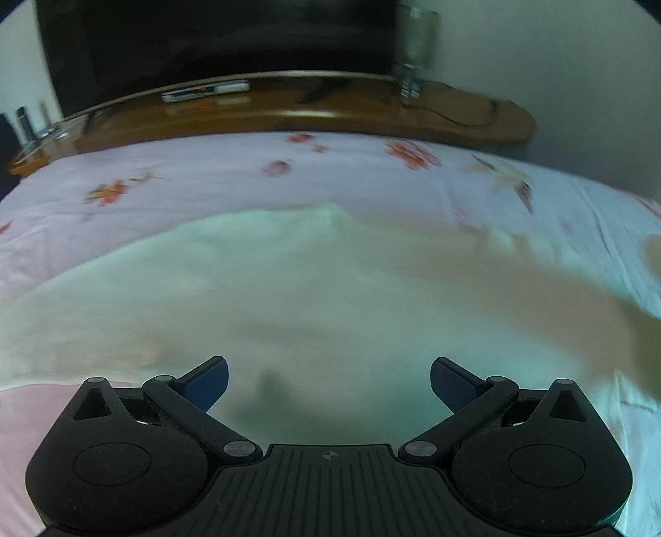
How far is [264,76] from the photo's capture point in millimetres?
685

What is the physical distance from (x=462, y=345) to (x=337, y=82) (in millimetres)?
814

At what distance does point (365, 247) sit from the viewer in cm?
25.8

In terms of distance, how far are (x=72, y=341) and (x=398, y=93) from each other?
896 millimetres

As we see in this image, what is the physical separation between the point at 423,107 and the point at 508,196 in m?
0.504

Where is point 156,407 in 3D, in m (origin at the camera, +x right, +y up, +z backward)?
(-0.052, -0.036, -0.076)

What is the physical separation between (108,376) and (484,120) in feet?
2.999

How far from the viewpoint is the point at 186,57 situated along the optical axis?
62.0 cm

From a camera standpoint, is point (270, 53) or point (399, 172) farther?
point (270, 53)

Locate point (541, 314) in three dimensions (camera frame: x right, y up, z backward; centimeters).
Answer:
(17.4, -2.4, -21.3)

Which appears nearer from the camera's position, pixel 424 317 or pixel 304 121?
pixel 424 317

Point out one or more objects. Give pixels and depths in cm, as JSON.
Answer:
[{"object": "flowered bedsheet", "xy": [186, 178], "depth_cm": 32.7}, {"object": "wooden shelf", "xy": [289, 110], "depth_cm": 64.0}]

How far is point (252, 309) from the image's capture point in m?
0.216

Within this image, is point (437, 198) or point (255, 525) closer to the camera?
point (255, 525)

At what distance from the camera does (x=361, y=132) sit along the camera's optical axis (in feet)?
2.076

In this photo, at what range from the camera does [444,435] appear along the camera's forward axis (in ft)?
0.220

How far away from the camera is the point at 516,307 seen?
0.219 m

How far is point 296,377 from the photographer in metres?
0.187
